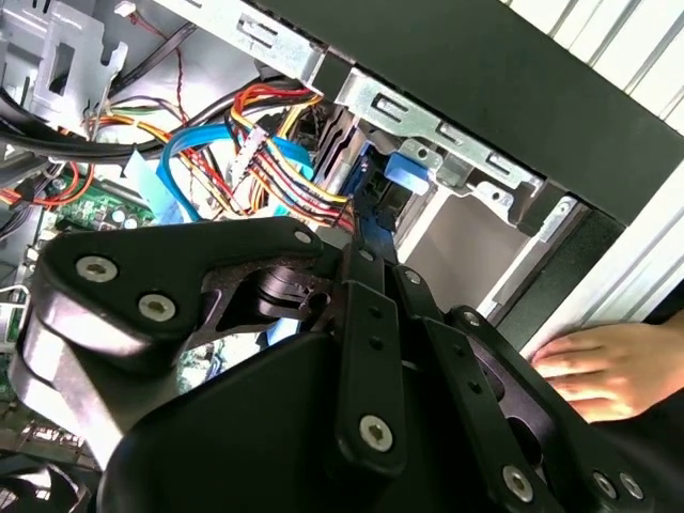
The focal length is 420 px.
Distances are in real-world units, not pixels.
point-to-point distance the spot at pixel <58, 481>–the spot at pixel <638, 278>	53.4 centimetres
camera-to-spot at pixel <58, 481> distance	33.8 centimetres
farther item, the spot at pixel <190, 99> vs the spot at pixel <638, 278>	the spot at pixel <638, 278>
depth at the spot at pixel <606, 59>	30.2 centimetres
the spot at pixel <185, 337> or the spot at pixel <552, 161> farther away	the spot at pixel <552, 161>
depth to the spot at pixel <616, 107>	14.2 centimetres
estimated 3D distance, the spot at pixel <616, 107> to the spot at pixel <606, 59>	20.9 centimetres
